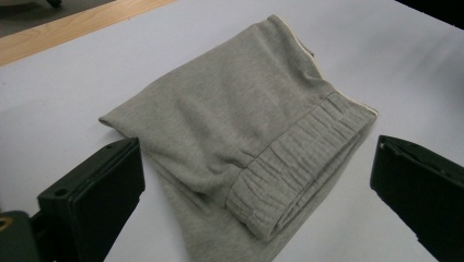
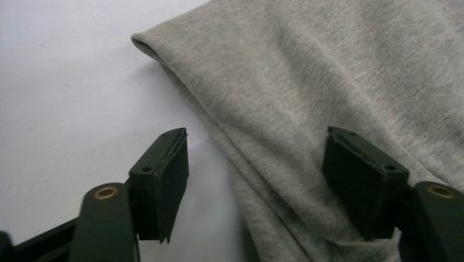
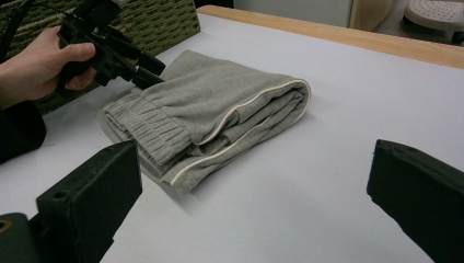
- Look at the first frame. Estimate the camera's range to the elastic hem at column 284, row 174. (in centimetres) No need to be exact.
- Roughly 18 cm.
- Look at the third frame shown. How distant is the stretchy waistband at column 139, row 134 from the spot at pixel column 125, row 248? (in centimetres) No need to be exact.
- Roughly 11 cm.
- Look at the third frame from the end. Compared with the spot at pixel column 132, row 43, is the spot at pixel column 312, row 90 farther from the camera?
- No.
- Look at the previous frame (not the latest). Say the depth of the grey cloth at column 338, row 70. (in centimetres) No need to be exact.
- Roughly 9 cm.
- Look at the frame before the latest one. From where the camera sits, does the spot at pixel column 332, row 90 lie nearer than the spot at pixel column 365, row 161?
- No.
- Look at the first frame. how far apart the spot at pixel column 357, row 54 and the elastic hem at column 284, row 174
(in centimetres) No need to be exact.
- Roughly 24 cm.
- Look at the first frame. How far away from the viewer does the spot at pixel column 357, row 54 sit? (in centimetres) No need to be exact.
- Roughly 33 cm.
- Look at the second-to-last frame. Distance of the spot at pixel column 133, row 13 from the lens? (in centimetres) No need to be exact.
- Roughly 14 cm.
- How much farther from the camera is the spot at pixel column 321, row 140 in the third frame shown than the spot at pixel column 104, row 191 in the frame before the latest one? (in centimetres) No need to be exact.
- 18 cm.
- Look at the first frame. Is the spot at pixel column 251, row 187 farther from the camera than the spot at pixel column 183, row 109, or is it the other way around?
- The spot at pixel column 183, row 109.
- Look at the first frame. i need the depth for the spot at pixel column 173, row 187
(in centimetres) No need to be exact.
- Roughly 20 cm.
